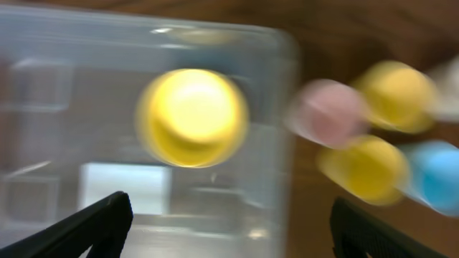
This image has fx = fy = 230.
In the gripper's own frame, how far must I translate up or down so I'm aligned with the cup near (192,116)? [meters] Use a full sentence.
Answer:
The TCP, moving up or down in gripper coordinates to center on the cup near (192,116), needs to go 0.039 meters down.
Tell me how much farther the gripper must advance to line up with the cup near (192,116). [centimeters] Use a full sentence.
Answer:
In the pointing direction, the distance still to close between the jaws and the cup near (192,116) is 20.5 centimeters.
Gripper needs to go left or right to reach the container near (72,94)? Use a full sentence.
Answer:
The container near (72,94) lies to the gripper's left.
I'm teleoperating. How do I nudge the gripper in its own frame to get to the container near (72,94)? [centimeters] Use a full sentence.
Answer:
Using the gripper's own axes, the move from the fingertips to the container near (72,94) is 23.3 centimeters to the left, 2.6 centimeters down and 26.2 centimeters forward.
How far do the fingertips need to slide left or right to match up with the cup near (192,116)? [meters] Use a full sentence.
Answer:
The horizontal offset in the image from the tool tip to the cup near (192,116) is 0.046 meters to the left.
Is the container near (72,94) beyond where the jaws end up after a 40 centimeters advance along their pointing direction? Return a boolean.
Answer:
false
